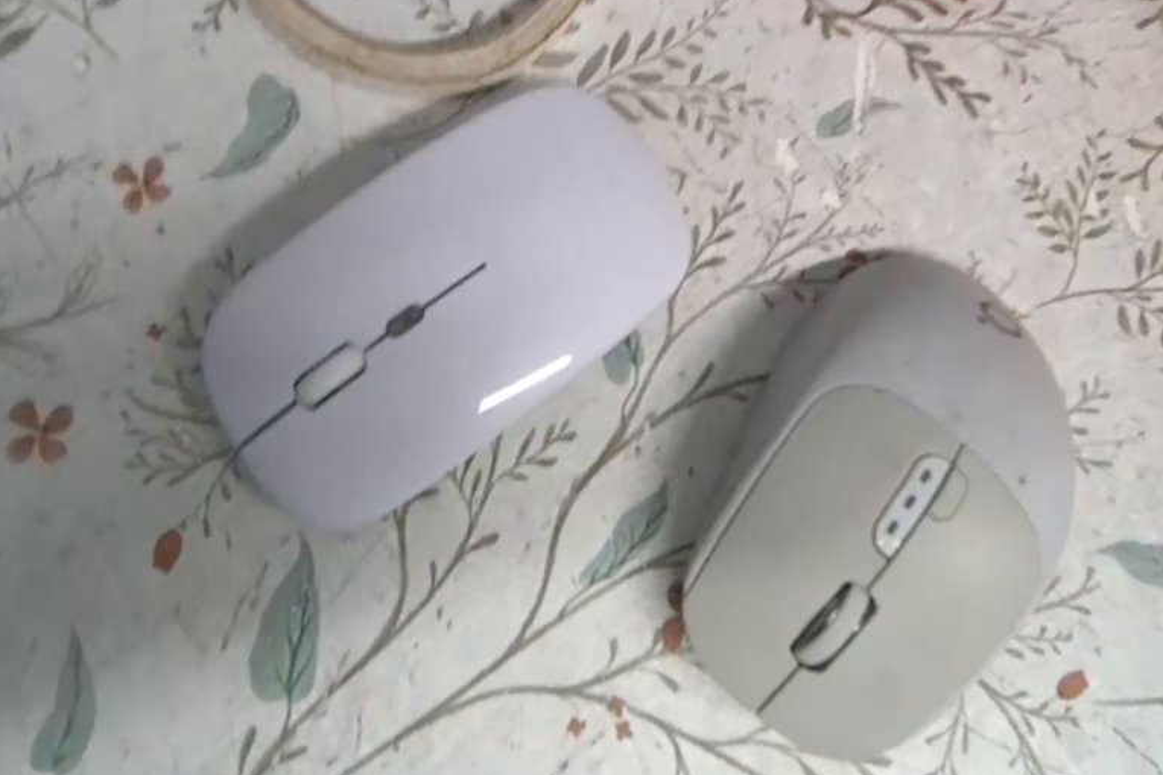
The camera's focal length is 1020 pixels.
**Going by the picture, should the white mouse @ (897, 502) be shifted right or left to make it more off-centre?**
right

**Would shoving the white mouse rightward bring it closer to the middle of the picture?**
no

